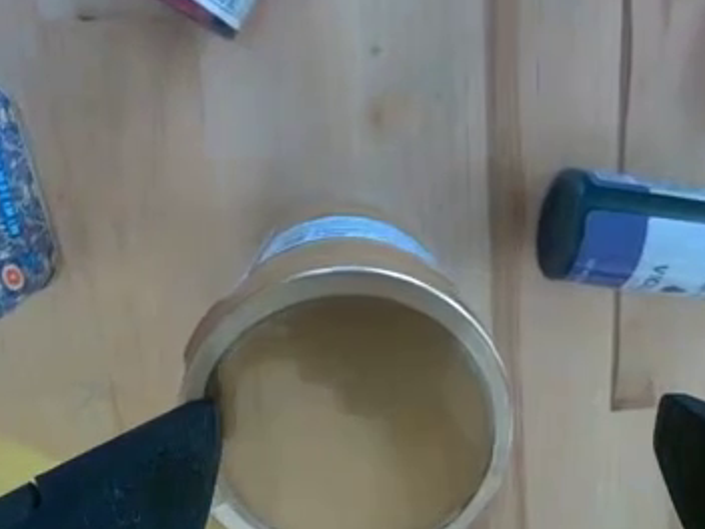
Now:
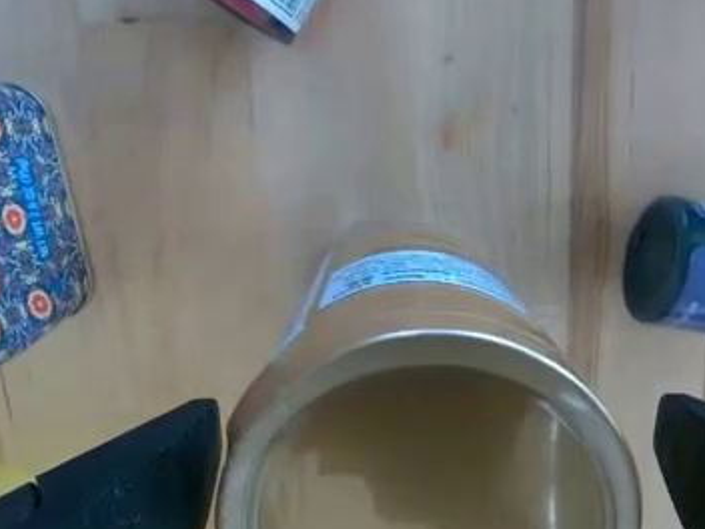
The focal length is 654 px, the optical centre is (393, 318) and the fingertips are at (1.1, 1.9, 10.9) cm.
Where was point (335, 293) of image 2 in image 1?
[274, 250]
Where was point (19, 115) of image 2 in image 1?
out of view
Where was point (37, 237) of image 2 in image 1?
[7, 216]
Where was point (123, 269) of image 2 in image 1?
[88, 245]
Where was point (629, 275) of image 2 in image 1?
[541, 239]
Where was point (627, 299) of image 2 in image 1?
[540, 260]
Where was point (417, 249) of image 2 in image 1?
[346, 215]
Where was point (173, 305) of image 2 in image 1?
[136, 278]
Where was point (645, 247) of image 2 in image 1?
[551, 213]
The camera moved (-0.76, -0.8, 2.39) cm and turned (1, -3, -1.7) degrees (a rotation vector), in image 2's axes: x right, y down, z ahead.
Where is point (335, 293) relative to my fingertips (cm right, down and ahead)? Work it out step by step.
In image 1: (274, 250)
Lens distortion: small
Without the rotation = (274, 250) rotated by (-1, 3, 1.7) degrees = (311, 259)
Shift in y = 259 − 293 = -34 px
Pixels from centre = 259 − 318 = -59 px
Depth = (focal length × move down − pixels from centre × move ahead) ÷ shift = (654 × (-0.8) − (-59) × 2.39) ÷ (-34) = (-523.2 − (-141.01)) ÷ (-34) = -382.19 ÷ (-34) = 11.2 cm
Right of the camera = (x − centre x) × depth ÷ focal length = (335 − 393) × 11.2 ÷ 654 = -1.0 cm
Down from the camera = (y − centre y) × depth ÷ focal length = (293 − 318) × 11.2 ÷ 654 = -0.4 cm
Offset = (right, down, depth) − fingertips = (-1.0, -0.4, 11.2) − (1.1, 1.9, 10.9) = (-2.1, -2.3, 0.3) cm
If I closed now, would that point be between the fingertips? no
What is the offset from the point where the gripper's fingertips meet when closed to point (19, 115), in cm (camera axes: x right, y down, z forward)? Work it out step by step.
In image 1: out of view, so can't triangulate
Depth by eye ≈ 16.6 cm
Right of the camera = (x − centre x) × depth ÷ focal length = (19 − 393) × 16.6 ÷ 654 = -9.5 cm
Down from the camera = (y − centre y) × depth ÷ focal length = (115 − 318) × 16.6 ÷ 654 = -5.2 cm
Offset = (right, down, depth) − fingertips = (-9.5, -5.2, 16.6) − (1.1, 1.9, 10.9) = (-10.6, -7.1, 5.7) cm
If I closed now, would that point be between the fingertips? no
